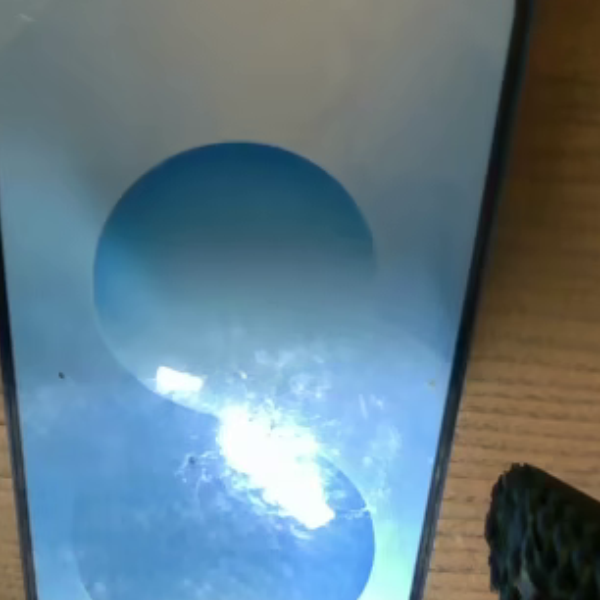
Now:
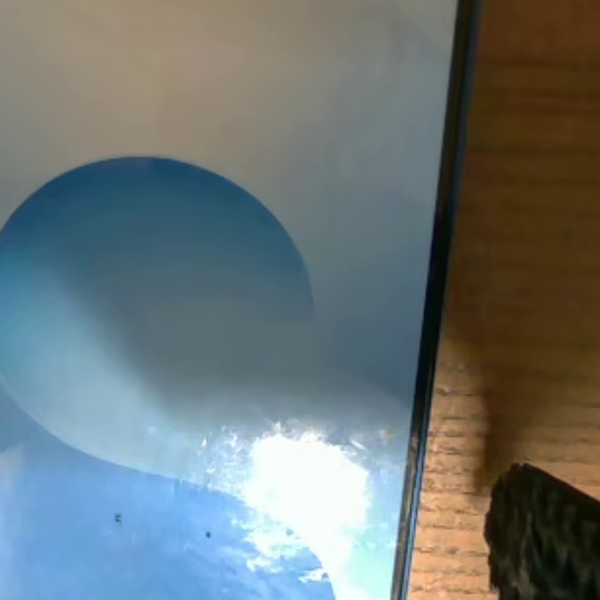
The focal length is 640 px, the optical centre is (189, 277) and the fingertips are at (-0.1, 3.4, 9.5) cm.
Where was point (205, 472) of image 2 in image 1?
[271, 418]
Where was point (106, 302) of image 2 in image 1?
[200, 267]
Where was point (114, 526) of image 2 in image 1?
[185, 468]
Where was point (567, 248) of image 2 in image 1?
[579, 235]
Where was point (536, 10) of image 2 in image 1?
[563, 38]
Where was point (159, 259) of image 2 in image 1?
[250, 231]
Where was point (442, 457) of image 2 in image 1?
[467, 414]
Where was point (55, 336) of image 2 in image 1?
[153, 294]
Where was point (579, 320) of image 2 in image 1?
[585, 297]
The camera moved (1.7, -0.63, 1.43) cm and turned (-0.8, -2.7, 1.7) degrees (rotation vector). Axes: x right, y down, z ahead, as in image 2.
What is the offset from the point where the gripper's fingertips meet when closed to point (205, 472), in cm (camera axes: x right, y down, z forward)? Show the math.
In image 1: (271, 418)
Lens distortion: small
Corrected for the turn = (271, 418) rotated by (0.8, 2.7, -1.7) degrees = (306, 407)
Parallax in x = 306 − 205 = 101 px
Pixels from centre = 306 − 189 = 117 px
Depth = (focal length × move right − pixels from centre × move ahead) / parallax = (640 × 1.7 − 117 × 1.43) / 101 = (1088 − 167.31) / 101 = 920.69 / 101 = 9.1 cm
Right of the camera = (x − centre x) × depth / focal length = (205 − 189) × 9.1 / 640 = 0.2 cm
Down from the camera = (y − centre y) × depth / focal length = (472 − 277) × 9.1 / 640 = 2.8 cm
From the fingertips = (right, down, depth) − fingertips = (0.2, 2.8, 9.1) − (-0.1, 3.4, 9.5) = (0.3, -0.6, -0.4) cm
If I closed now, would that point be between the fingertips? yes
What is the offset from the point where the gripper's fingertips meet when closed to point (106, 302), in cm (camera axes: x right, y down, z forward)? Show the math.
In image 1: (200, 267)
Lens distortion: small
Corrected for the turn = (200, 267) rotated by (0.8, 2.7, -1.7) degrees = (230, 257)
Parallax in x = 230 − 106 = 124 px
Pixels from centre = 230 − 189 = 41 px
Depth = (focal length × move right − pixels from centre × move ahead) / parallax = (640 × 1.7 − 41 × 1.43) / 124 = (1088 − 58.63) / 124 = 1029.37 / 124 = 8.3 cm
Right of the camera = (x − centre x) × depth / focal length = (106 − 189) × 8.3 / 640 = -1.1 cm
Down from the camera = (y − centre y) × depth / focal length = (302 − 277) × 8.3 / 640 = 0.3 cm
From the fingertips = (right, down, depth) − fingertips = (-1.1, 0.3, 8.3) − (-0.1, 3.4, 9.5) = (-1.0, -3.1, -1.2) cm
If I closed now, would that point be between the fingertips? no
